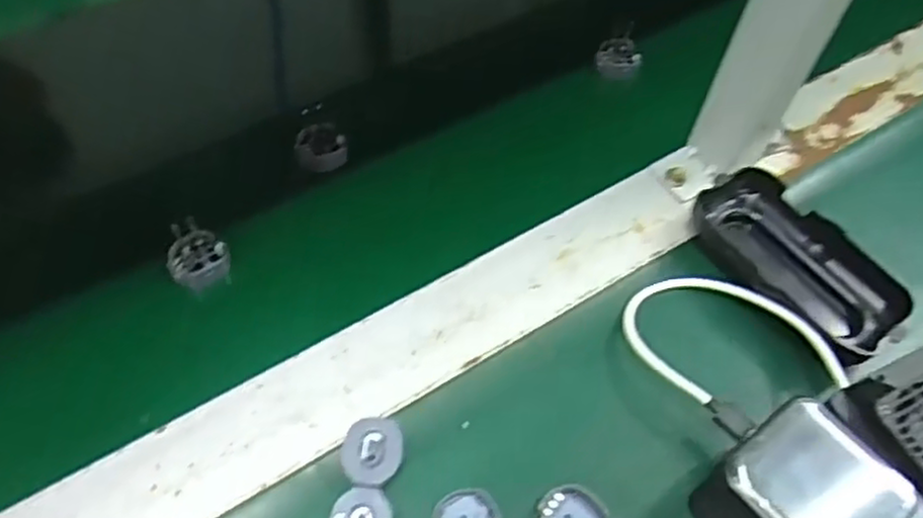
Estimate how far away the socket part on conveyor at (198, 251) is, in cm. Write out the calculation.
Endpoints: (192, 217), (192, 293)
Physical span ≈ 3.9 cm
Span in pixels = 293 − 217 = 76 px
Focal length ≈ 750 px
Distance from the camera = focal length × physical span / span in pixels = 750 × 3.9 / 76 = 38.5 cm
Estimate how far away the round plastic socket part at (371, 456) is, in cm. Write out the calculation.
Endpoints: (371, 417), (371, 486)
Physical span ≈ 3.0 cm
Span in pixels = 486 − 417 = 69 px
Distance from the camera = focal length × physical span / span in pixels = 750 × 3.0 / 69 = 32.6 cm
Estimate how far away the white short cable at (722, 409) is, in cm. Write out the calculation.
Endpoints: (622, 312), (848, 385)
Physical span ≈ 11.1 cm
Span in pixels = √((848 − 622)² + (385 − 312)²) = 237 px
Distance from the camera = focal length × physical span / span in pixels = 750 × 11.1 / 237 = 35.1 cm
